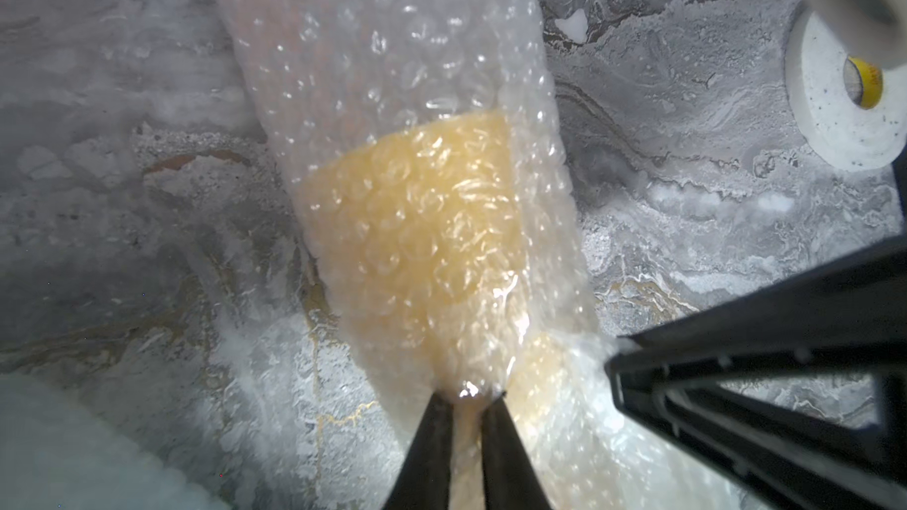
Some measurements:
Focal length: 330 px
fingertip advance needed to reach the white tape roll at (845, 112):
180 mm
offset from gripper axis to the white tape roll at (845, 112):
263 mm right and 50 mm up
